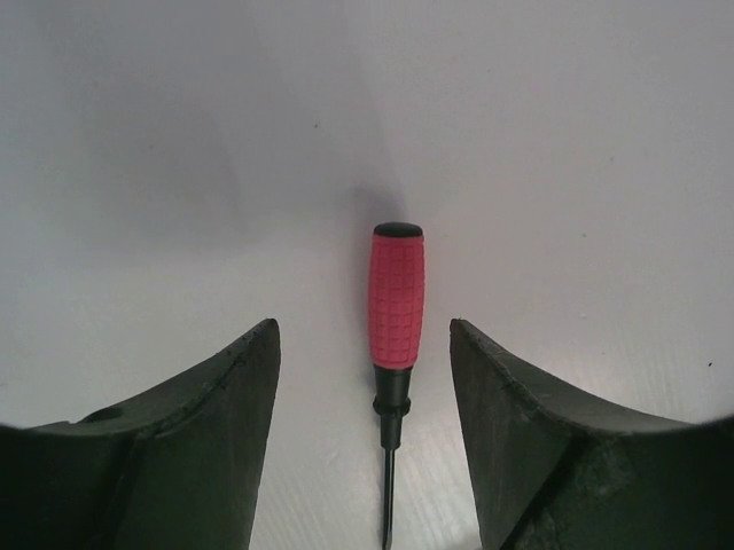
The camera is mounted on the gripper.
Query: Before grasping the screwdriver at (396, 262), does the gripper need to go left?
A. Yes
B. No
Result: B
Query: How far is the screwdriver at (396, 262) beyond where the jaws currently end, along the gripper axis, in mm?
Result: 25 mm
